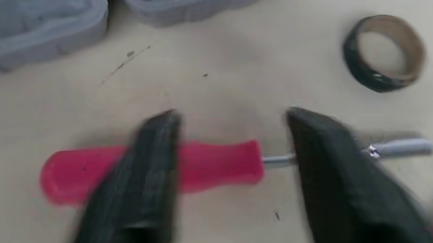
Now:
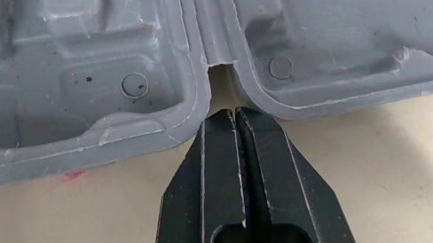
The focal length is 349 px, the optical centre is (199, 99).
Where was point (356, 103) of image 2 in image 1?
out of view
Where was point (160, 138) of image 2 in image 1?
[79, 21]
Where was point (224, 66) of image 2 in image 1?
out of view
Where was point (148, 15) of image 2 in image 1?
out of view
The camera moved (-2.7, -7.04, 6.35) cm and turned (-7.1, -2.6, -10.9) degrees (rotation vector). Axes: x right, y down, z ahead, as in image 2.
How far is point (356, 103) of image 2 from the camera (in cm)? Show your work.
Same point in image 1: out of view, so can't triangulate
Estimated depth: about 9.5 cm
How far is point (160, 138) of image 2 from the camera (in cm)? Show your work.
Same point in image 1: (79, 21)
Lens distortion: small
Corrected for the turn = (79, 21) rotated by (7.1, 2.6, 10.9) degrees = (113, -45)
Parallax in y = -45 - 138 = -183 px
Pixels from centre = -45 - 99 = -144 px
Depth = (focal length * move down - pixels from centre * move ahead) / parallax = (349 * (-7.04) - (-144) * 6.35) / (-183) = (-2456.96 - (-914.4)) / (-183) = -1542.56 / (-183) = 8.4 cm
